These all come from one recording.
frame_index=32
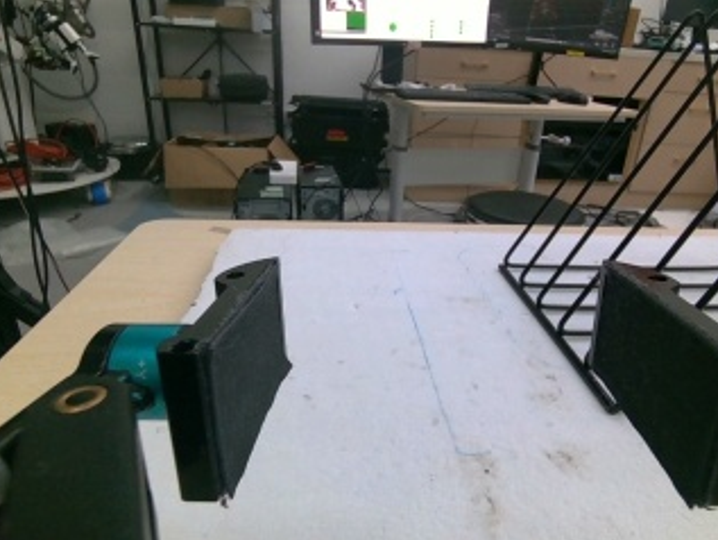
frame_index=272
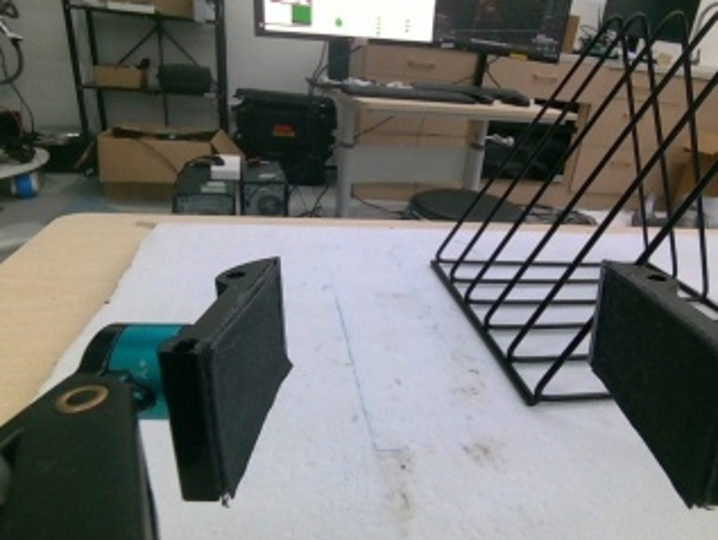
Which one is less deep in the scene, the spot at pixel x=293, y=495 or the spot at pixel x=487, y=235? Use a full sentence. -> Comparing the spot at pixel x=293, y=495 and the spot at pixel x=487, y=235, the smaller distance from the camera belongs to the spot at pixel x=293, y=495.
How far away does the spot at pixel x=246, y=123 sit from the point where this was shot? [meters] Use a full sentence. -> The spot at pixel x=246, y=123 sits 2.71 metres from the camera.
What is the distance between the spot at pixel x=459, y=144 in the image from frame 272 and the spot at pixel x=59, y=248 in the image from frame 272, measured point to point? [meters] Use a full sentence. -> The estimated distance from the spot at pixel x=59, y=248 in the image from frame 272 to the spot at pixel x=459, y=144 in the image from frame 272 is 1.85 metres.
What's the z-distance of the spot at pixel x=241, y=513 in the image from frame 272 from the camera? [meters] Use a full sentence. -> The spot at pixel x=241, y=513 in the image from frame 272 has a depth from the camera of 0.16 metres.
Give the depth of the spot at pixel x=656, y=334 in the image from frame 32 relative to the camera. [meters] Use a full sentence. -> The camera is separated from the spot at pixel x=656, y=334 in the image from frame 32 by 0.08 metres.
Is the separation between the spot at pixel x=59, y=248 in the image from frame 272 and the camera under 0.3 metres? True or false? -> false
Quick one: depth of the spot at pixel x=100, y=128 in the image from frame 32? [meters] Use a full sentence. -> The camera is separated from the spot at pixel x=100, y=128 in the image from frame 32 by 3.00 metres.
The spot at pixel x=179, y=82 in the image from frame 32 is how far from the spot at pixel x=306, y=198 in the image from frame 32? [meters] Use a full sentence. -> A string stretched from the spot at pixel x=306, y=198 in the image from frame 32 to the spot at pixel x=179, y=82 in the image from frame 32 would measure 1.59 metres.
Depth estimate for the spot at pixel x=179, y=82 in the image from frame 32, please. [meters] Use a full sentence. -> The distance from the camera to the spot at pixel x=179, y=82 in the image from frame 32 is 2.80 metres.
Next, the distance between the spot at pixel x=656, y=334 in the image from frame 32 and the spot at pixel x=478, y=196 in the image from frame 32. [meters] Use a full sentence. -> The straight-line distance between the spot at pixel x=656, y=334 in the image from frame 32 and the spot at pixel x=478, y=196 in the image from frame 32 is 1.32 metres.
